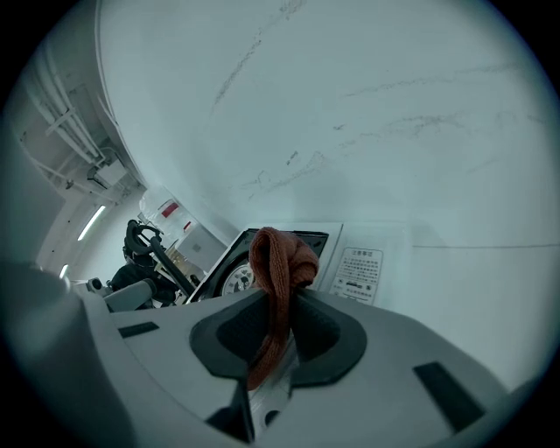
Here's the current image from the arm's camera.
- the stove @ [237, 272] / point [194, 174] distance (inches): 13.9
- more remote of the stove @ [237, 272] and the cloth @ [278, 263]: stove
- the cloth @ [278, 263] ↔ point [275, 150] distance (inches): 5.9
